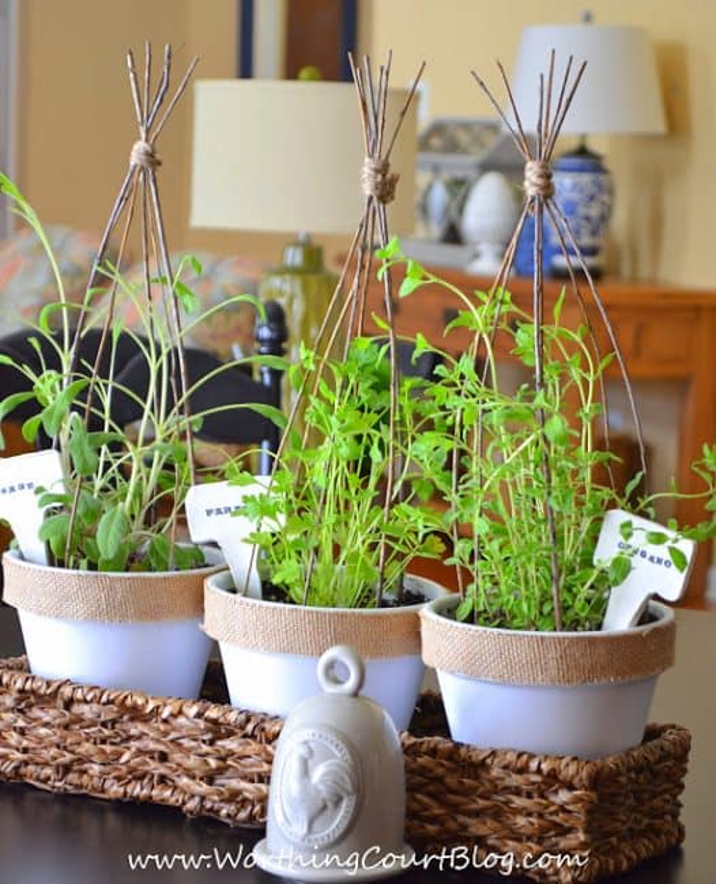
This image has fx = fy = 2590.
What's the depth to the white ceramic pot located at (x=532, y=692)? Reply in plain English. Roughly 1.55 metres.
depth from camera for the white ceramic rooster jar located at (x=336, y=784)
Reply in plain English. 1.49 metres or so.
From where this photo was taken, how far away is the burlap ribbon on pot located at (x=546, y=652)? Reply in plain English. About 1.54 metres.
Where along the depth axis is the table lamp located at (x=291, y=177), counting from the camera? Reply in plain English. Roughly 4.02 metres from the viewpoint.
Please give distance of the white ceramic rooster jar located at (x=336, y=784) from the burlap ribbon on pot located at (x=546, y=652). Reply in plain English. Straight line: 0.15 metres.
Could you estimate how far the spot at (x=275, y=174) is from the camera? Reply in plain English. It's about 4.03 metres away.
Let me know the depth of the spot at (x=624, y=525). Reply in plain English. Approximately 1.59 metres.
